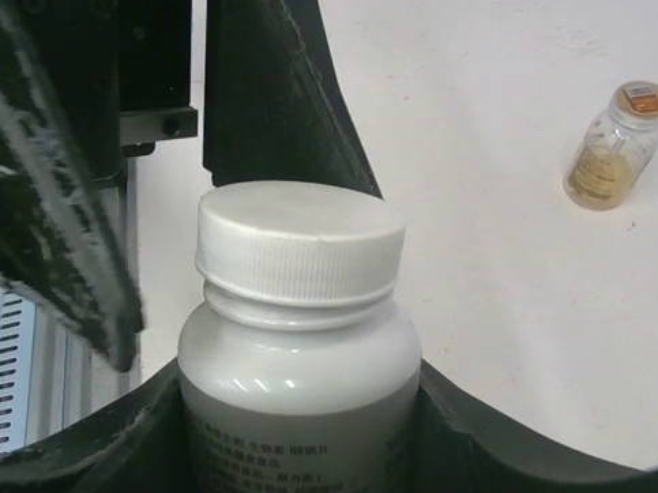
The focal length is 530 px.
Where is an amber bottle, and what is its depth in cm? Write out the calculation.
Pixel: (616, 146)
Edges: (588, 129), (650, 160)
Apparent size = √((650 − 588)² + (160 − 129)²) = 69 px
True size ≈ 5.1 cm
Distance = focal length × true size / apparent size = 530 × 5.1 / 69 = 39.2 cm
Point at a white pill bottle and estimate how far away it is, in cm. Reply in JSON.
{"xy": [299, 373], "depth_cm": 9.1}
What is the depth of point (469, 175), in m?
0.471
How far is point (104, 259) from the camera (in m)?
0.084
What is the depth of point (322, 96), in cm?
12.1
